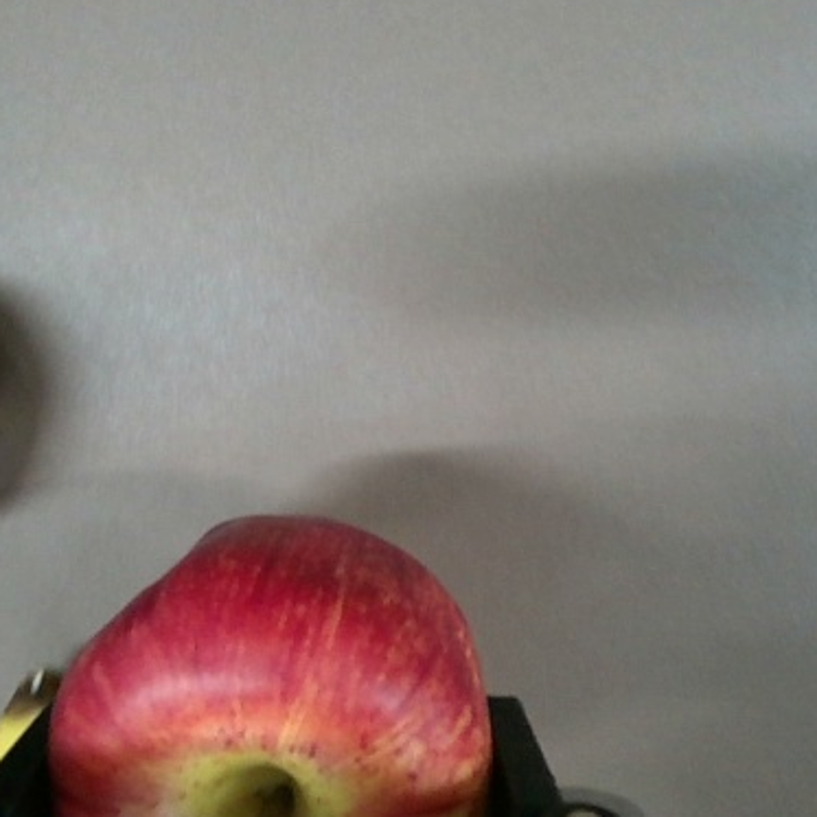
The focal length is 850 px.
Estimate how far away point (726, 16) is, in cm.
17.0
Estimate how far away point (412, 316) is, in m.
0.190
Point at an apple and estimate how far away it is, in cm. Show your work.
Location: (270, 739)
Endpoints: (51, 733), (489, 733)
Size in the image = 489 - 51 = 438 px
Actual size ~ 6.4 cm
Depth = focal length * actual size / size in the image = 850 * 6.4 / 438 = 12.4 cm
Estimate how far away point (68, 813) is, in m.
0.122
